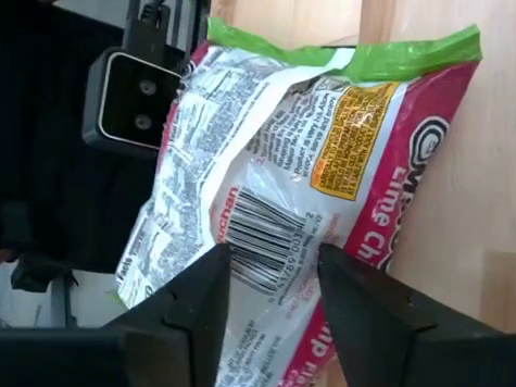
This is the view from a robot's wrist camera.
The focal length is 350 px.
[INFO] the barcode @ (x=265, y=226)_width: 1.9 cm
